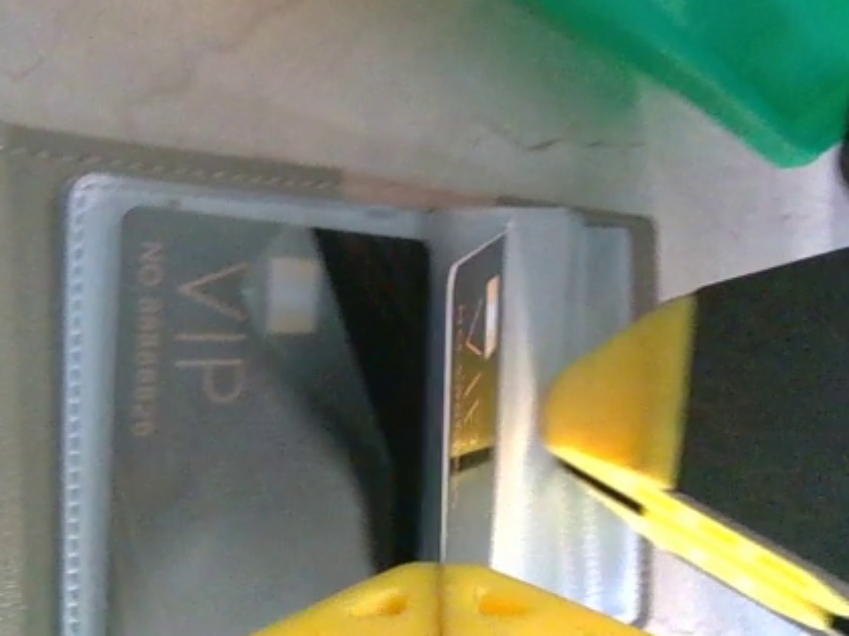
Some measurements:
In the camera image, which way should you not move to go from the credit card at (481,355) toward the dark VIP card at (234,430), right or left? right
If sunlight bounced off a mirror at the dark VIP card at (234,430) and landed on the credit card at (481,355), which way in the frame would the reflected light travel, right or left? right
